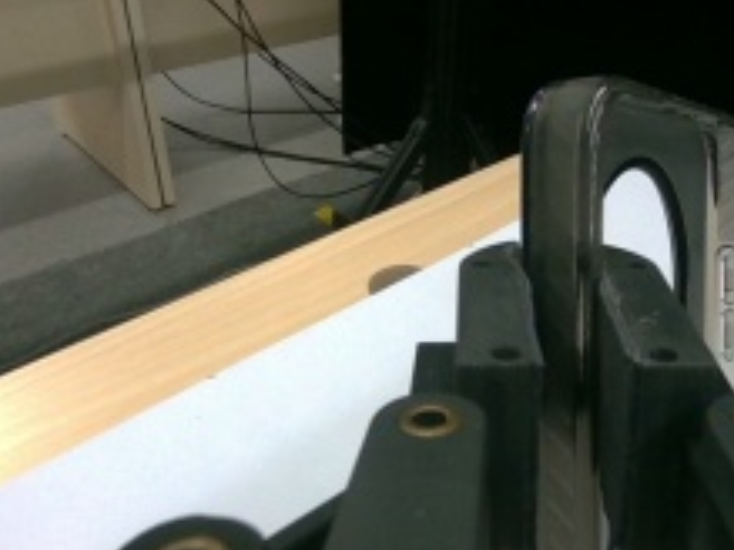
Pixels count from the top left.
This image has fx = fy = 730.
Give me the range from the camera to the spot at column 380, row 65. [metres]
I'd say 1.52 m.

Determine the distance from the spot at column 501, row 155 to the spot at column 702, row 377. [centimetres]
150 cm or so.

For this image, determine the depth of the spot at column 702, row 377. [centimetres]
The spot at column 702, row 377 sits about 7 cm away.

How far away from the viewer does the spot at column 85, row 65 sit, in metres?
Maybe 1.57 m.

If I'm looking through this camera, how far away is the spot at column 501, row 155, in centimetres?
About 153 cm.

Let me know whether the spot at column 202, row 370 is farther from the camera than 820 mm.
No

